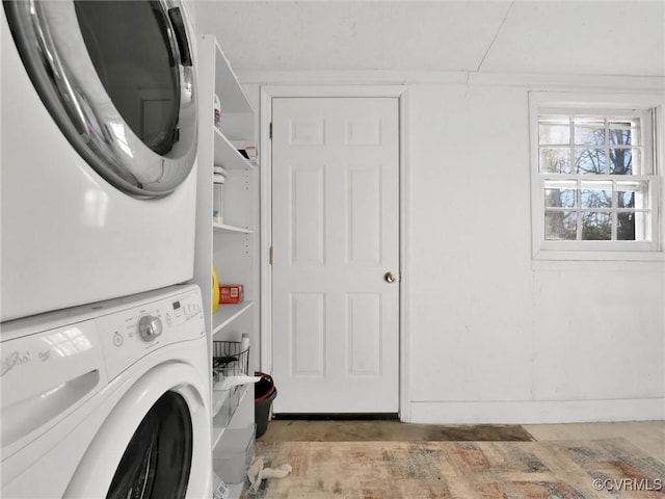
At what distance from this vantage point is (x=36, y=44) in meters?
0.49

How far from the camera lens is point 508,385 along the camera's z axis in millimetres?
2273

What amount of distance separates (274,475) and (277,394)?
0.64 metres

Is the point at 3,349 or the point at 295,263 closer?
the point at 3,349

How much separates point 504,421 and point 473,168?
1595mm

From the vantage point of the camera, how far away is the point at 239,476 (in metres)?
1.56

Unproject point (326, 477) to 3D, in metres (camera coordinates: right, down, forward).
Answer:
(-0.03, 1.05, 1.66)

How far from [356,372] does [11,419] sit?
6.60 ft

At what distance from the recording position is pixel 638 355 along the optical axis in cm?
232

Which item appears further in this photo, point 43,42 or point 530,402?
point 530,402

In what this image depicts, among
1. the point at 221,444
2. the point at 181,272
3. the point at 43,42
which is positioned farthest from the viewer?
the point at 221,444

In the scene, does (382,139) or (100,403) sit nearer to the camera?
(100,403)

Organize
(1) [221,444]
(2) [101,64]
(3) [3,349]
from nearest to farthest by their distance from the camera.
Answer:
(3) [3,349], (2) [101,64], (1) [221,444]

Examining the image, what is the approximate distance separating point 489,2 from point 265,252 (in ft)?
5.77

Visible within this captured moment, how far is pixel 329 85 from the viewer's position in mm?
2273

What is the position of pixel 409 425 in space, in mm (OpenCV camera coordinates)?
(471, 1071, 2184)

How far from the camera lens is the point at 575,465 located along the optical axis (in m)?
1.77

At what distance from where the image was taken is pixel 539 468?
5.70ft

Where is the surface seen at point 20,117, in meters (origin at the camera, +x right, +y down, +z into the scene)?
(-0.41, -0.17, 0.48)

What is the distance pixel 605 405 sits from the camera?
2.29m

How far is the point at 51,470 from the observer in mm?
456

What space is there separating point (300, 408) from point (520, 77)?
2.51m

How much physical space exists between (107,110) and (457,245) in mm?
2070
